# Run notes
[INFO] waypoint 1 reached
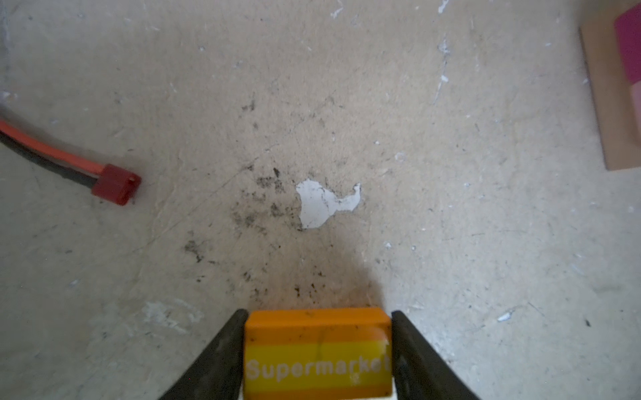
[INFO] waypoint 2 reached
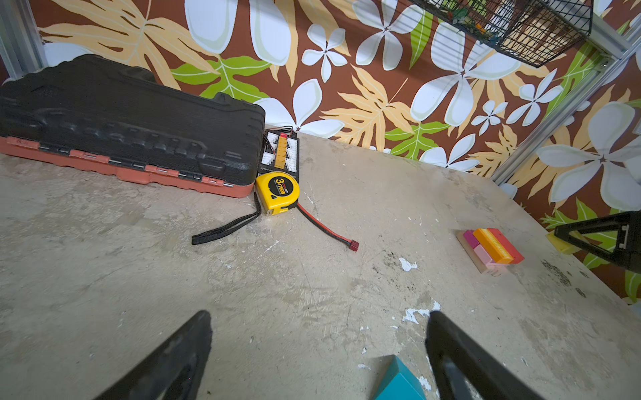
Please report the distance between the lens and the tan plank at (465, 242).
Depth: 41.0cm.
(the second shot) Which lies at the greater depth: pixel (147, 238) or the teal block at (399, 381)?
It would be pixel (147, 238).
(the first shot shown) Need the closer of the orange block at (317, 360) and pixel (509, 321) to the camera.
Going with the orange block at (317, 360).
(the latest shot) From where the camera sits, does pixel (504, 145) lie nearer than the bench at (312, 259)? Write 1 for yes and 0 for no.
0
